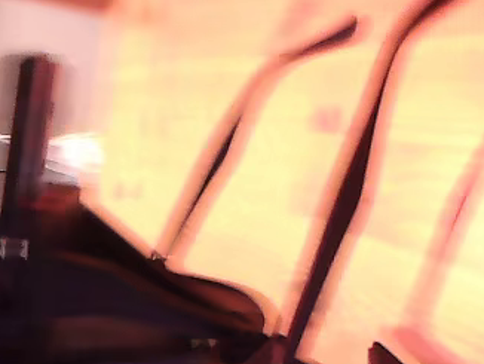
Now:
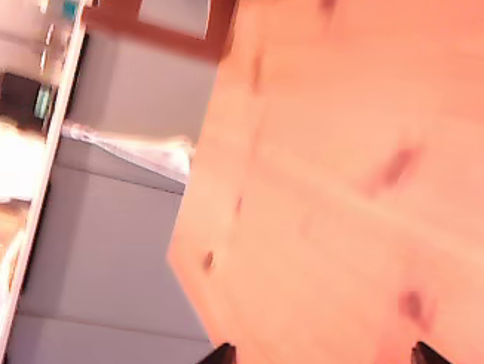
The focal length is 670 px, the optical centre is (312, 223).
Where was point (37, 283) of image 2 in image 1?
out of view
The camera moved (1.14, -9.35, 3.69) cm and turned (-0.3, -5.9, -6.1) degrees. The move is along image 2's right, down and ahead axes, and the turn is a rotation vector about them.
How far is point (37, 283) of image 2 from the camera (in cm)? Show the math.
Match in image 1: out of view, so can't triangulate
Depth by eye: about 192.0 cm
